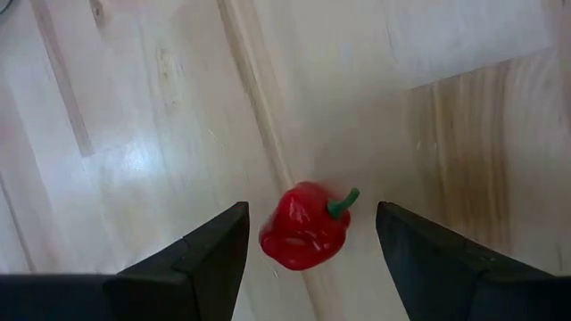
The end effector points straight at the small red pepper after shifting 0.005 m left and 0.001 m down.
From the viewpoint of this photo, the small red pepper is 0.100 m away.
